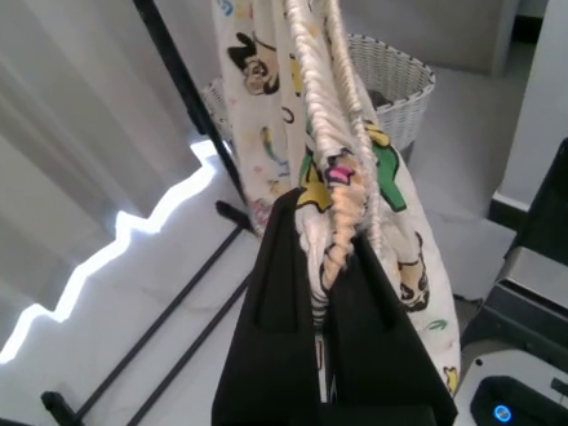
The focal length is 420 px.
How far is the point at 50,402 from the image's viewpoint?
3.570ft

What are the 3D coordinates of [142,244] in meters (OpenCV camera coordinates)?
(-0.463, 0.105, 1.363)

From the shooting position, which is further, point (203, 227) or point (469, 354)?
point (203, 227)

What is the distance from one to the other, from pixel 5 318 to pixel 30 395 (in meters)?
0.226

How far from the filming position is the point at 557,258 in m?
0.492

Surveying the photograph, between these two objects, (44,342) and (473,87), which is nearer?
(44,342)

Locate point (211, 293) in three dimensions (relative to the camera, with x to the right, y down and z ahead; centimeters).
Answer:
(-21.1, 23.5, 121.4)

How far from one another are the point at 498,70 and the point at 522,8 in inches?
7.64

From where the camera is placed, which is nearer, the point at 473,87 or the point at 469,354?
the point at 469,354

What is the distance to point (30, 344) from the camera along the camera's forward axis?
4.017ft

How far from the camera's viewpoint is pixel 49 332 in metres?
1.237

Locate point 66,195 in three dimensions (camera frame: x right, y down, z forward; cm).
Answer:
(-59.0, -4.7, 112.1)

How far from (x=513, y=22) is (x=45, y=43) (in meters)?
1.336

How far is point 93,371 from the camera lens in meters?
1.145

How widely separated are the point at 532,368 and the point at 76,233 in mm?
1139

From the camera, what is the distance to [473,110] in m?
1.392

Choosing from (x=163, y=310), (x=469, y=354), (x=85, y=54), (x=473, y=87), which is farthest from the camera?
(x=473, y=87)

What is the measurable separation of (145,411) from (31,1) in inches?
39.17

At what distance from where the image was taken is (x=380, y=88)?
3.467ft

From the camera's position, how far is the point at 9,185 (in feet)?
3.281

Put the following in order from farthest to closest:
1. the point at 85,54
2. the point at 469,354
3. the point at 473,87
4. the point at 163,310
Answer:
the point at 473,87 → the point at 163,310 → the point at 85,54 → the point at 469,354

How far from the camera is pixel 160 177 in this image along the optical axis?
132.4 centimetres

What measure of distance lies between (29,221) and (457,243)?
112.5 centimetres
